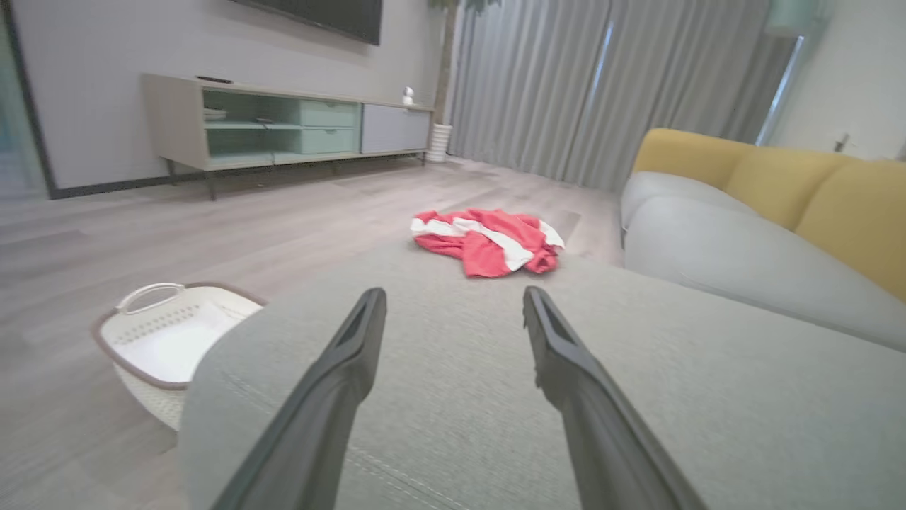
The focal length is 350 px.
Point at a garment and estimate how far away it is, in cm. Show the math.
Location: (501, 241)
Endpoints: (416, 241), (563, 245)
Size in the image = √((563 − 416)² + (245 − 241)²) = 147 px
Real size ≈ 21.4 cm
Depth = focal length × real size ÷ size in the image = 350 × 21.4 ÷ 147 = 51.0 cm
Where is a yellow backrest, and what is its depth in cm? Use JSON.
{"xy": [778, 176], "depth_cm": 163.6}
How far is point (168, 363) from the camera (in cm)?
62.9
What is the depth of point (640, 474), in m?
0.05
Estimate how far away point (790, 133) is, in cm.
236.0
